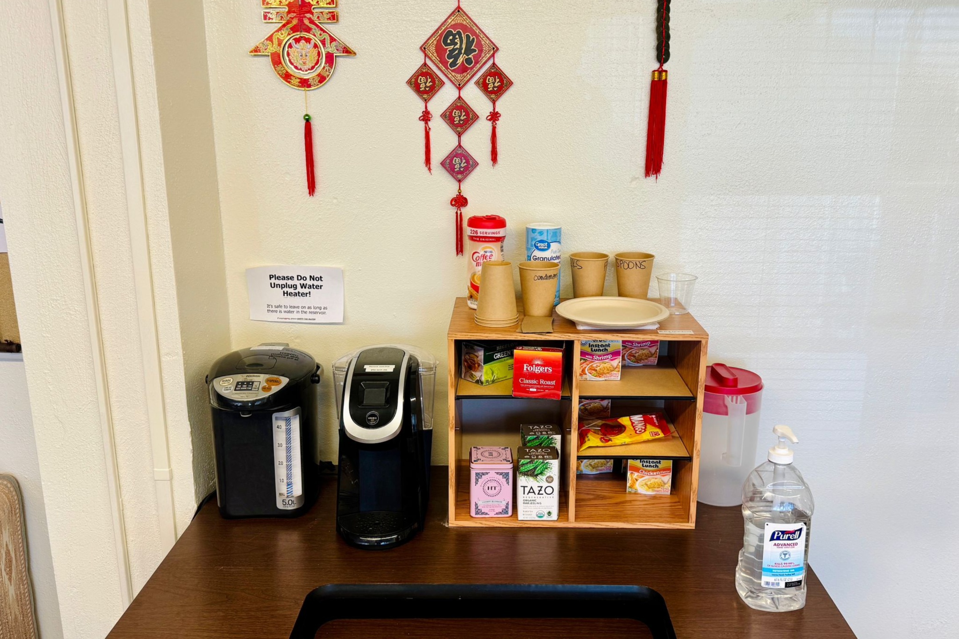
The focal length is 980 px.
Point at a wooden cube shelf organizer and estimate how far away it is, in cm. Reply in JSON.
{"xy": [625, 396], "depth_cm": 171.4}
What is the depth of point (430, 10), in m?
1.80
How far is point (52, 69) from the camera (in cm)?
164.8
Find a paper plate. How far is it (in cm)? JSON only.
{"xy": [612, 311], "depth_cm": 176.2}
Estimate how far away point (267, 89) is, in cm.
184.0
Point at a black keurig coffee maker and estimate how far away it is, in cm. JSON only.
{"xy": [384, 443], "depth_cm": 169.3}
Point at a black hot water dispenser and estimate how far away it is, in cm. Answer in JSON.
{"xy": [266, 430], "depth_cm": 174.9}
